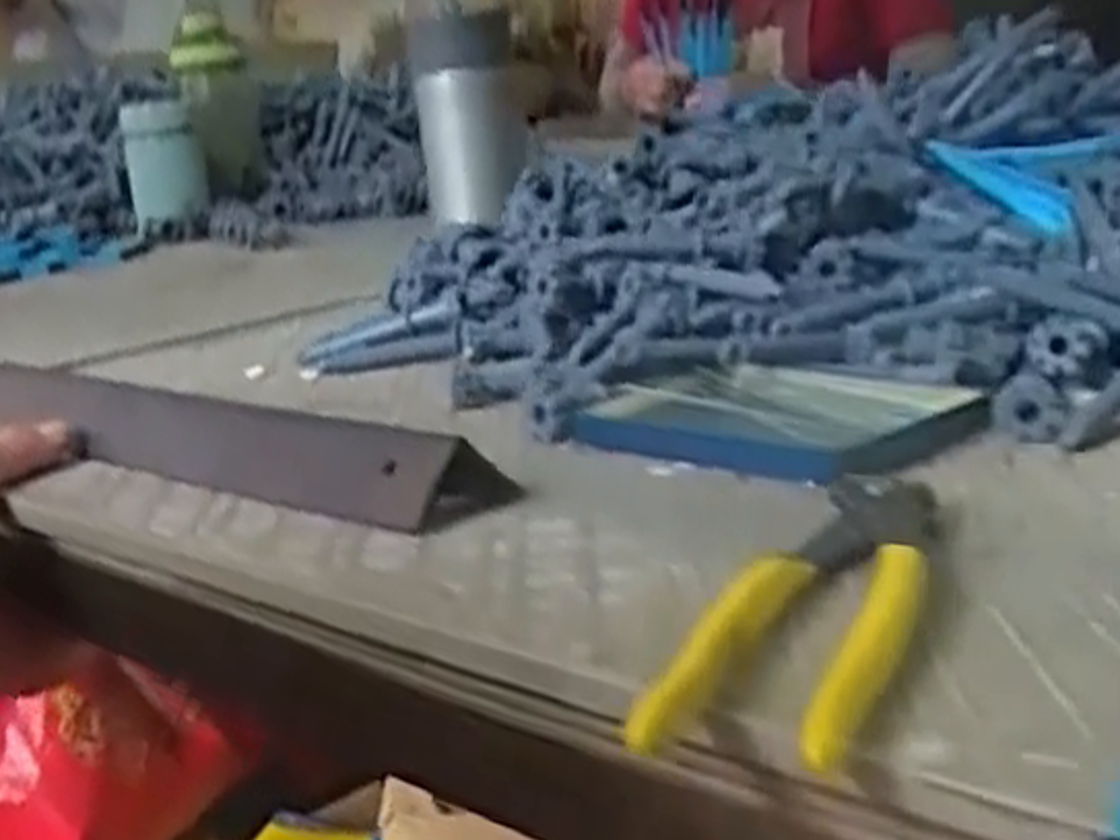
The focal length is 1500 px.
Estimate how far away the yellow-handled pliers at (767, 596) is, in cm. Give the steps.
Edges: (863, 477), (651, 754)
True size across the view ≈ 8.8 cm
Apparent size = √((863 − 651)² + (754 − 477)²) = 349 px
Depth = focal length × true size ÷ apparent size = 1500 × 8.8 ÷ 349 = 37.8 cm
